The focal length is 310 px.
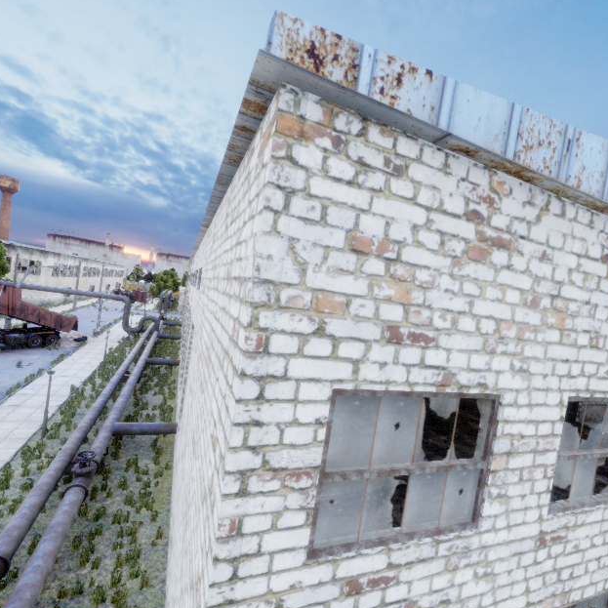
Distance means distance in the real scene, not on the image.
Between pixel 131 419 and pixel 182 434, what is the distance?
9.66 m

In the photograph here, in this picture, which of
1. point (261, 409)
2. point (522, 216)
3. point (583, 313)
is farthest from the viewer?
point (583, 313)

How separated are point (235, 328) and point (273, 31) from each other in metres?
2.94

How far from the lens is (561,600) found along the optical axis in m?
5.70

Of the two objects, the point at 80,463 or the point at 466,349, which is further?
the point at 80,463

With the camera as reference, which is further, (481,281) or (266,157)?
(481,281)

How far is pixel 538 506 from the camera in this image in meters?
5.21

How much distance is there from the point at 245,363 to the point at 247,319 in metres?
0.46

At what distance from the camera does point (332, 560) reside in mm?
3821

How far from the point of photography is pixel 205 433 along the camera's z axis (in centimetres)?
517

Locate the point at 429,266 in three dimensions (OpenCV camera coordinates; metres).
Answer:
(1.61, -0.47, 3.99)

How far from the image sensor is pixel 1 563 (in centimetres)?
779

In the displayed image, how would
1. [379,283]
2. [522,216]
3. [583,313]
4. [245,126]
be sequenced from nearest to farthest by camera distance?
[379,283]
[245,126]
[522,216]
[583,313]

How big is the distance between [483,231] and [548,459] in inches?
160

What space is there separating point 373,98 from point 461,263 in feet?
7.56

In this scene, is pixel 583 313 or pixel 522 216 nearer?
pixel 522 216

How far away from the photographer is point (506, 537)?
16.4 ft

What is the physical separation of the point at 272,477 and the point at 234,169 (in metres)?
5.02

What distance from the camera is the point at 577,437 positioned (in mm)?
13106

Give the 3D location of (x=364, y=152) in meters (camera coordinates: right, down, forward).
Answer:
(0.69, -1.71, 3.54)

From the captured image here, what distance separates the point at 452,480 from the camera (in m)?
8.14

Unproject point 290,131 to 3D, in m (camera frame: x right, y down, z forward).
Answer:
(-0.14, -1.77, 3.22)

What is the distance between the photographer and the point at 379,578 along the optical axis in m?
4.11
